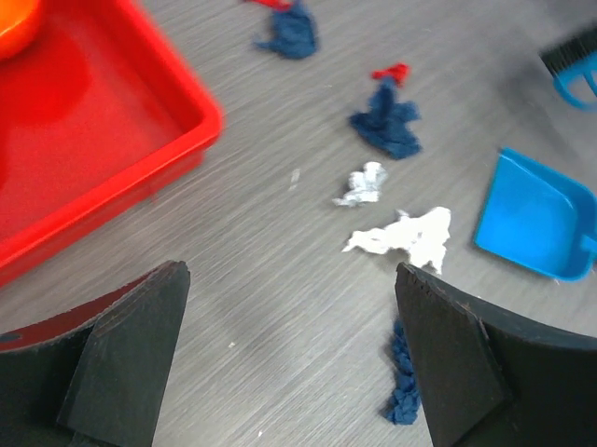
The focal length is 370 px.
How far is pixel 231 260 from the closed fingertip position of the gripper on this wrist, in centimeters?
17.9

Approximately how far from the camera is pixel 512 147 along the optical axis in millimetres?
410

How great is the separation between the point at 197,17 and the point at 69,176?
206 millimetres

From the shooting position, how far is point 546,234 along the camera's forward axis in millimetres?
386

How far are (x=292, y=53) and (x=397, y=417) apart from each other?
355 mm

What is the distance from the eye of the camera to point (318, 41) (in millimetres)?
395

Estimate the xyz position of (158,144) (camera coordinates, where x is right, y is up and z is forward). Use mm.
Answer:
(-127, 73, 329)

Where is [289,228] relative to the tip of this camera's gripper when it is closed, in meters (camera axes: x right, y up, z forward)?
(-0.006, 0.015, 0.188)

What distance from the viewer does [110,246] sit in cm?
30.3

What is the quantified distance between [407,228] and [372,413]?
164 mm

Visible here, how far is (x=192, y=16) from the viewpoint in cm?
37.4

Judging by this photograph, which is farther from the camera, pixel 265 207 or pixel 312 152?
pixel 312 152

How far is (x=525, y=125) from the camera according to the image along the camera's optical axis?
1.382ft

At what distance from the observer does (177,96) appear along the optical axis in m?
0.286

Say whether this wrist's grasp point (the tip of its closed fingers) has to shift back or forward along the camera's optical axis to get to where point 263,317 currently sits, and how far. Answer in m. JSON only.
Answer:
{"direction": "forward", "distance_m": 0.163}

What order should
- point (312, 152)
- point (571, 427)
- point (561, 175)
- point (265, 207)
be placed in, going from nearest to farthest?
point (571, 427) → point (265, 207) → point (312, 152) → point (561, 175)

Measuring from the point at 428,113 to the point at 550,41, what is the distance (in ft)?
0.731

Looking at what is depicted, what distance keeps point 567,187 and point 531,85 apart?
137 mm

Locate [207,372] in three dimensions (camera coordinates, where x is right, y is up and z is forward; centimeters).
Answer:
(-7.4, -11.8, 29.4)

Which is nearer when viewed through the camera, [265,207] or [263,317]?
[263,317]

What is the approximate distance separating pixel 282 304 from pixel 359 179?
0.134 metres

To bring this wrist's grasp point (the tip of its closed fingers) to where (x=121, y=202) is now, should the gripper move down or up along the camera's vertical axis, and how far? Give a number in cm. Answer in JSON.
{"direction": "up", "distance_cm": 3.6}

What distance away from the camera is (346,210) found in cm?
35.2

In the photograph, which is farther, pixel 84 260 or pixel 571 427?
pixel 84 260

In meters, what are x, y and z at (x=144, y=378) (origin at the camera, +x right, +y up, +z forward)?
(-0.045, -0.044, 0.105)

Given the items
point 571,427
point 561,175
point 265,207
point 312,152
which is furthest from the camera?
point 561,175

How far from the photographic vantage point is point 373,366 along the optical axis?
12.58 inches
